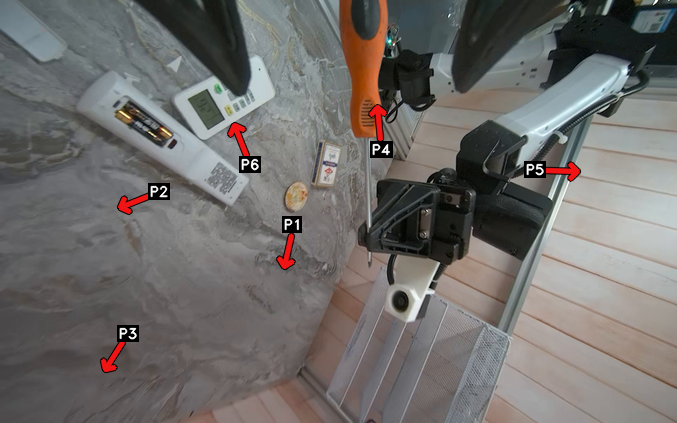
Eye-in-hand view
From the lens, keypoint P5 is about 584 mm away.
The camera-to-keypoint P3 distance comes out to 313 mm.
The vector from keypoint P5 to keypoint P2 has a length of 886 mm.
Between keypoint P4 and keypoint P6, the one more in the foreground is keypoint P4.
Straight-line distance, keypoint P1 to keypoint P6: 287 mm.
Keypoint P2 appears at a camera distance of 276 mm.
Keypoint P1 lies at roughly 517 mm from the camera.
